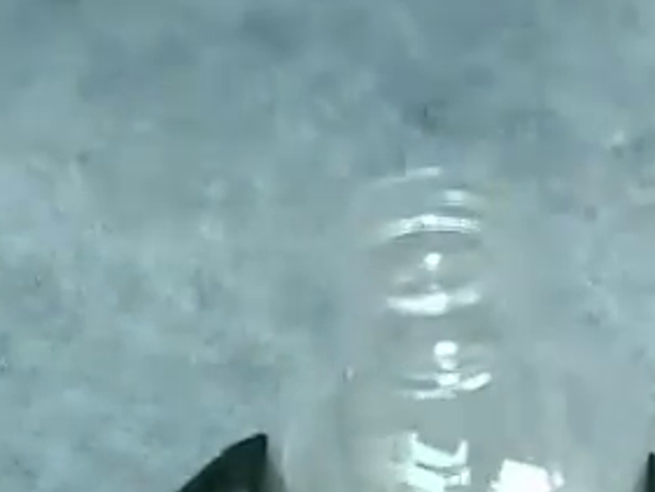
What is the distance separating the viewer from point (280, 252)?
16.3 cm

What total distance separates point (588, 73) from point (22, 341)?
0.102 meters

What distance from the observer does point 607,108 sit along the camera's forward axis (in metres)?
0.141

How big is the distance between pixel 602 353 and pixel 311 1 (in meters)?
0.068

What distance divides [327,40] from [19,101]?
4.7 cm

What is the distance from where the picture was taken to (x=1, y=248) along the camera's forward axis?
17.3 cm

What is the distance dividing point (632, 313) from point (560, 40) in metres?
0.043

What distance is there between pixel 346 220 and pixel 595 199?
3.7cm

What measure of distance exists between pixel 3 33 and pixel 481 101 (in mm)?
67

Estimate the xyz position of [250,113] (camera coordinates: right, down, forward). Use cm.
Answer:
(-1.1, -1.9, 15.3)

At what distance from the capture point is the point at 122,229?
6.57 inches

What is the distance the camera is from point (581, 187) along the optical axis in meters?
0.147

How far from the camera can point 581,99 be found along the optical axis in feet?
0.463

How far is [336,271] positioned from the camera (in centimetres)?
16.2

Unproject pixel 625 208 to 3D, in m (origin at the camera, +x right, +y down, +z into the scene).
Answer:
(0.043, -0.006, 0.147)

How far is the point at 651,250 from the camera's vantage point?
149mm

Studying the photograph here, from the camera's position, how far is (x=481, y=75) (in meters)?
0.143

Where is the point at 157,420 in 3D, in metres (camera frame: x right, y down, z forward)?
(-0.028, 0.030, 0.183)
